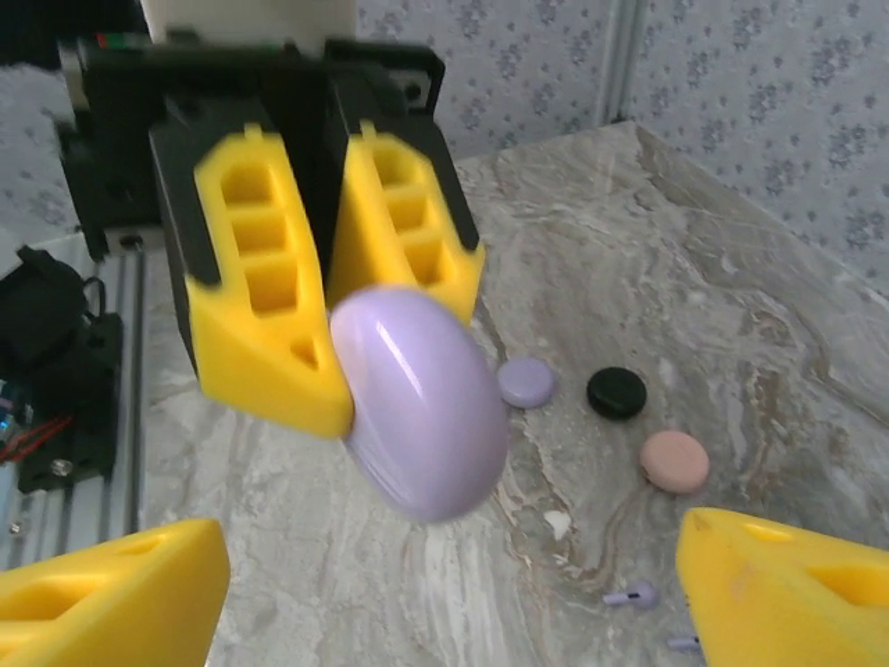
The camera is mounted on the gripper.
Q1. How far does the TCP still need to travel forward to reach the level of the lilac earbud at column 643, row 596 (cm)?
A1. 16.9 centimeters

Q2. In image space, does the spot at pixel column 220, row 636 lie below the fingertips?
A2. yes

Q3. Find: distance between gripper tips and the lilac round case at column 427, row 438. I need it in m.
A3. 0.023 meters

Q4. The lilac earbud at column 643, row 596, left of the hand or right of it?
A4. right

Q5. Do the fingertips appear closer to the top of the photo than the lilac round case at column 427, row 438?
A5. no

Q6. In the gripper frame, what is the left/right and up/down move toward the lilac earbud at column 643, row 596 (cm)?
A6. right 12.5 centimeters; down 23.2 centimeters

